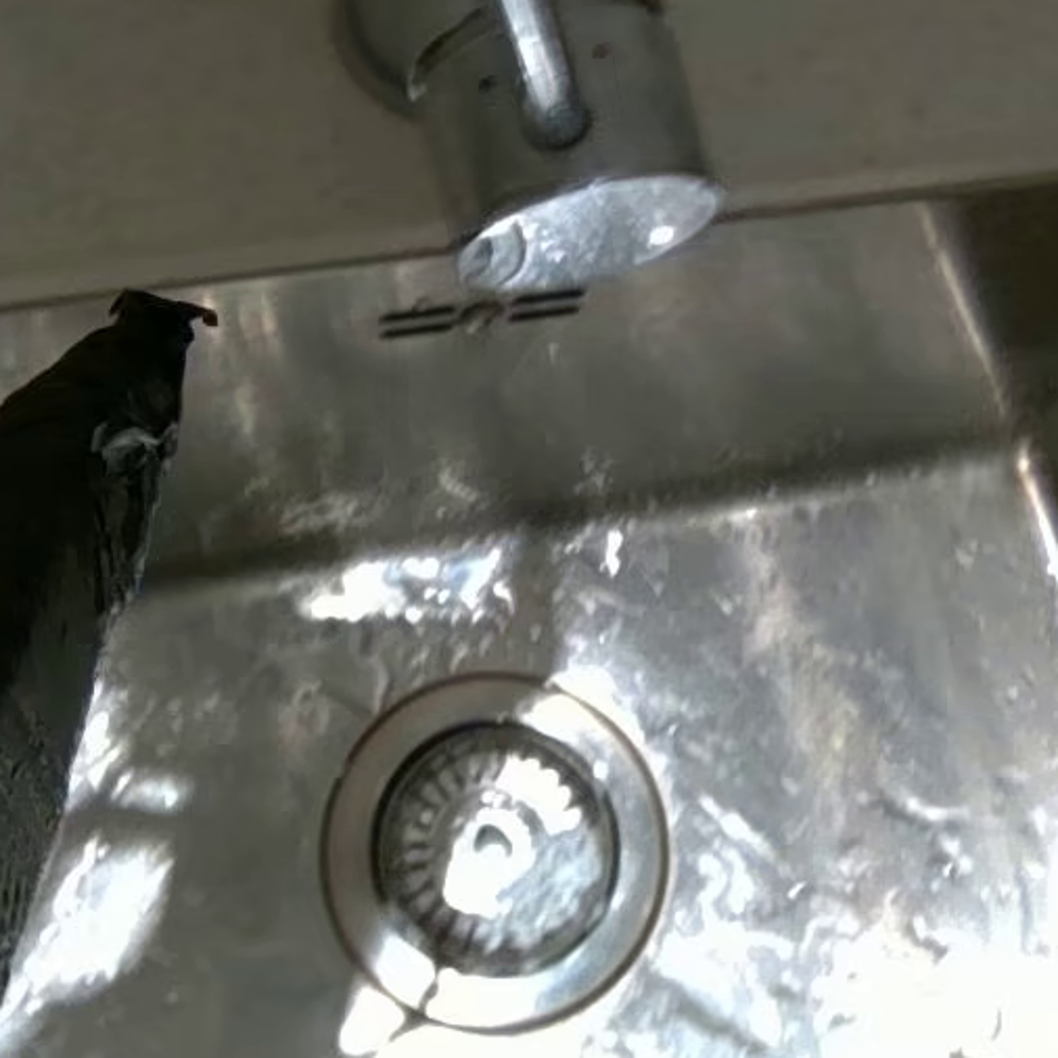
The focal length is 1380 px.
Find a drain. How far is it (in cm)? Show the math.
Pixel: (494, 829)
Edge pixels: (495, 678), (495, 1029)
Size in pixels = 1029 - 678 = 351 px
Real size ≈ 11.3 cm
Depth = focal length * real size / size in pixels = 1380 * 11.3 / 351 = 44.4 cm
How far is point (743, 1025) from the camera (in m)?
0.447
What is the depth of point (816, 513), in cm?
50.4
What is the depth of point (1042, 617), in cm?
50.1
